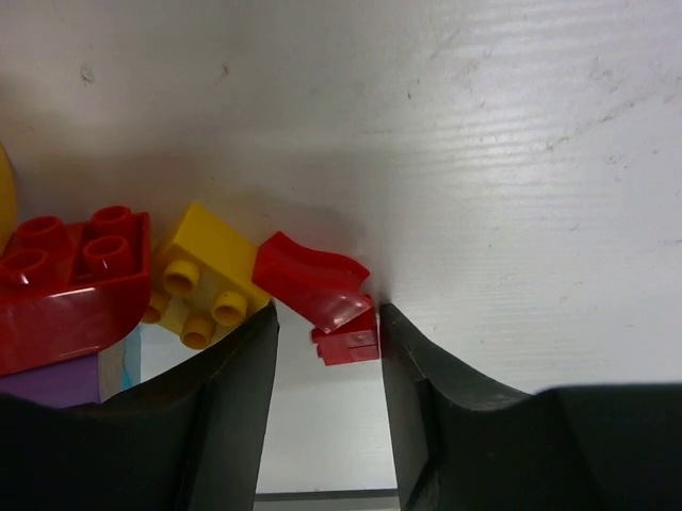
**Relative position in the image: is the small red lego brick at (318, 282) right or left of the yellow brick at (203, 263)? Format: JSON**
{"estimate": "right"}

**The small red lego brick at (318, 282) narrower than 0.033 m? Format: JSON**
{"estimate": true}

